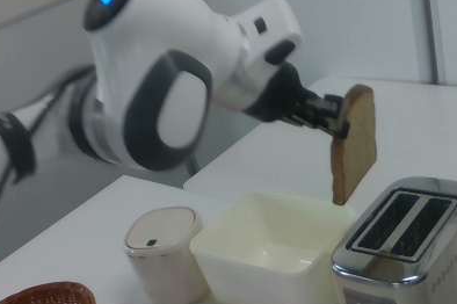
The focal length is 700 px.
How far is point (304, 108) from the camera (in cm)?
79.1
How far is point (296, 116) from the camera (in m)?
0.807
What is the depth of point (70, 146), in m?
0.705
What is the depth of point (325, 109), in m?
0.797
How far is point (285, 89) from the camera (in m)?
0.763
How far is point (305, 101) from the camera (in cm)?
79.1
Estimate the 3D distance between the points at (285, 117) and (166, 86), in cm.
22.7
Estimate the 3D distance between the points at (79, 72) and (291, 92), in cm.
22.2
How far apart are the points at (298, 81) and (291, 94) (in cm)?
1.9
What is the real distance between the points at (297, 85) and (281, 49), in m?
0.074
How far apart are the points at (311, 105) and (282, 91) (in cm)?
4.7
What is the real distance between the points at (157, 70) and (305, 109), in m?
0.212
